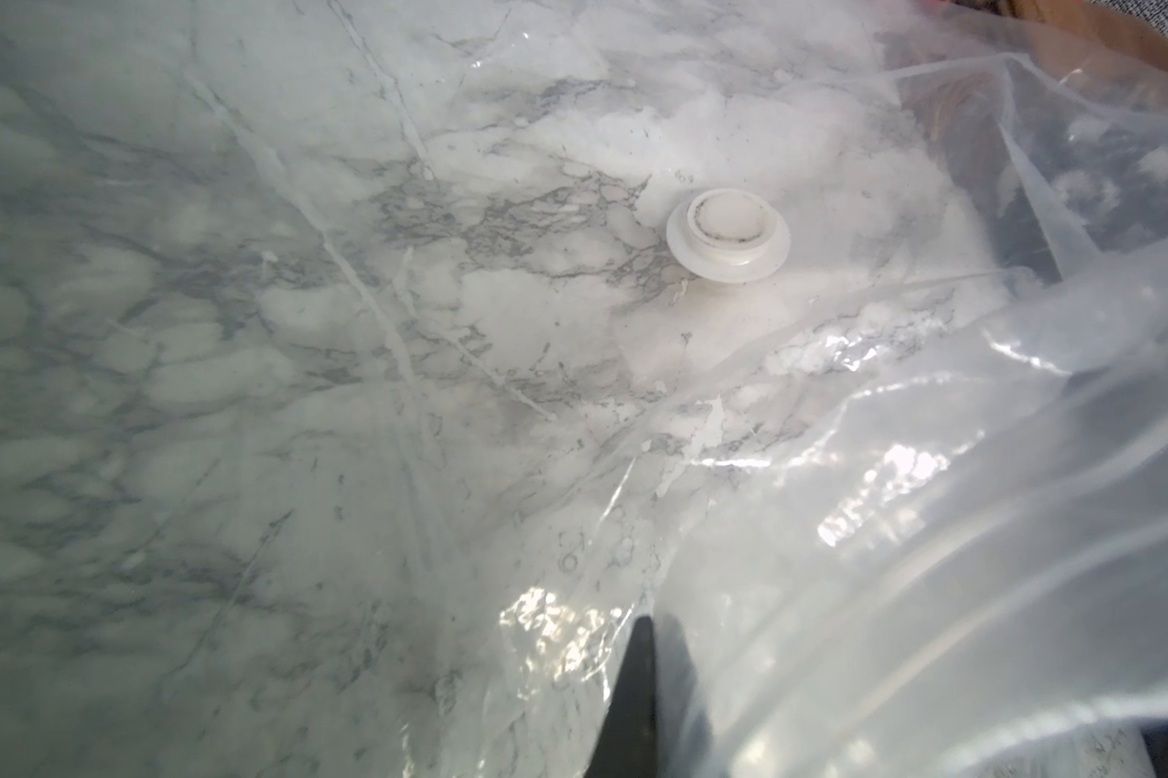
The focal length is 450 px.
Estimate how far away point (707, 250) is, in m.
0.197
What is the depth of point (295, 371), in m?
0.136
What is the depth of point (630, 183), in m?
0.204
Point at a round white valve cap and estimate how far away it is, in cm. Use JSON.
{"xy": [727, 233], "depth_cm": 20.3}
